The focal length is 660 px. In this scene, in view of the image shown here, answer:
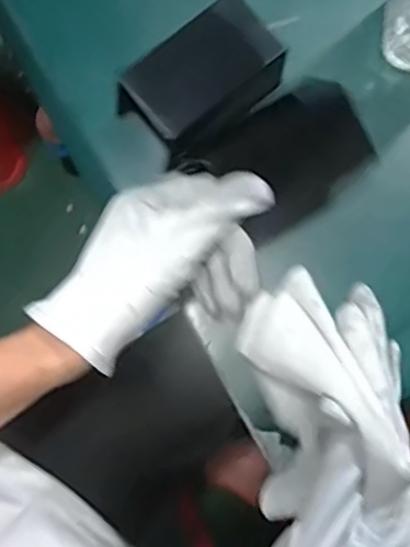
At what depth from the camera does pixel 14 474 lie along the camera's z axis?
501mm

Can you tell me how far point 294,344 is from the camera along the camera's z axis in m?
0.318

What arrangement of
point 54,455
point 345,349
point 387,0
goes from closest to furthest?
point 345,349 < point 387,0 < point 54,455

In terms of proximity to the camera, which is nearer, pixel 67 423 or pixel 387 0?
pixel 387 0

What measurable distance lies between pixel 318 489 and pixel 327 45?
0.304 meters

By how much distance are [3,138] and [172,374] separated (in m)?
0.778

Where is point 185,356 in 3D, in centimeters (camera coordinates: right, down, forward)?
(-1.6, 6.7, 54.8)

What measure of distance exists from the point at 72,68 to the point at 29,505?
1.015ft

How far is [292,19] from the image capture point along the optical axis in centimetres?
46.4

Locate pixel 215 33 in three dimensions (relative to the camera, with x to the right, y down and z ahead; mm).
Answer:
(7, -150, 405)

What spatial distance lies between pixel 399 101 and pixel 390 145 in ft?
0.104

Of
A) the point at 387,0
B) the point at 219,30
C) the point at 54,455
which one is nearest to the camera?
the point at 219,30

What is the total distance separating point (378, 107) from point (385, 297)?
133 mm

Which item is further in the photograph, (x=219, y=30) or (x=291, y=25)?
(x=291, y=25)

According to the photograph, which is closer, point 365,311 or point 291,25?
point 365,311

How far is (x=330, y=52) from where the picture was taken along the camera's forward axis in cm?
46.0

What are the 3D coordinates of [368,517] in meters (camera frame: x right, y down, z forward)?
(0.070, 0.104, 0.297)

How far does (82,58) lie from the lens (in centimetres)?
46.2

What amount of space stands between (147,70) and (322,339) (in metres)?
0.204

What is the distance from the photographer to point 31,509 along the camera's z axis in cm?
47.6

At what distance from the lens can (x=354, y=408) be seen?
0.292 meters

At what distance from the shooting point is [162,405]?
0.551m

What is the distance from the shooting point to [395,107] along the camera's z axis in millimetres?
463
